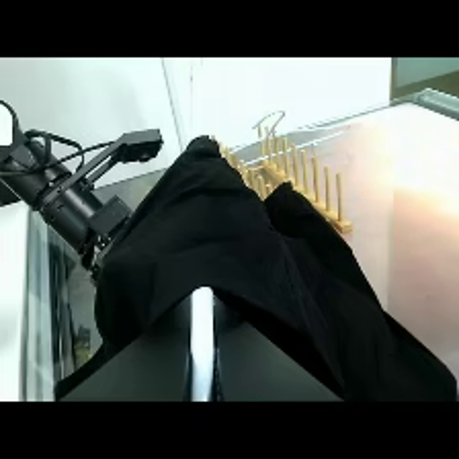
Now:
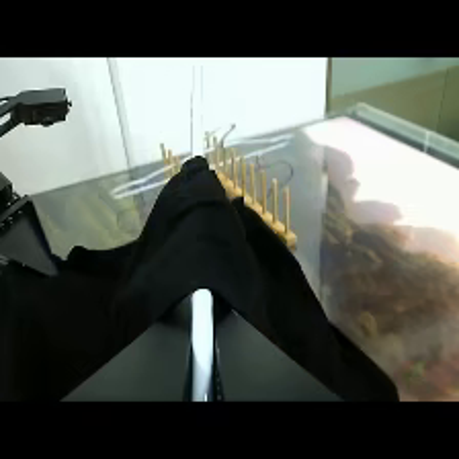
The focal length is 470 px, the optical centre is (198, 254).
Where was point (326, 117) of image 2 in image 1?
[389, 105]
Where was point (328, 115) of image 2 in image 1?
[391, 102]
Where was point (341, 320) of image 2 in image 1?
[400, 309]
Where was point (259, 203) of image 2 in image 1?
[312, 192]
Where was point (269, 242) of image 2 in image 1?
[321, 228]
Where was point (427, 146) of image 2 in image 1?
out of view
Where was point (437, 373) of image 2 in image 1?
out of view
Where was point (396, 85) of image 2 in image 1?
out of view
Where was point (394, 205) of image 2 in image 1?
out of view
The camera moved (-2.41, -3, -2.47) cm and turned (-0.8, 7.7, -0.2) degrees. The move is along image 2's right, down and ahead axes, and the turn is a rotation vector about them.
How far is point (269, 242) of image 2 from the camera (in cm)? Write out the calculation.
Same point in image 1: (321, 228)
Lens distortion: small
Corrected for the turn = (321, 228) rotated by (0.8, -7.7, 0.2) degrees = (256, 222)
Shift in y = 222 - 242 = -20 px
Pixels from centre = 222 - 254 = -32 px
Depth = (focal length * move down - pixels from centre * move ahead) / shift = (470 * (-3) - (-32) * (-2.47)) / (-20) = (-1410 - 79.04) / (-20) = -1489.04 / (-20) = 74.5 cm
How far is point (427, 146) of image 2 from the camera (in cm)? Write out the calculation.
Same point in image 1: out of view, so can't triangulate
Depth ≈ 110.4 cm
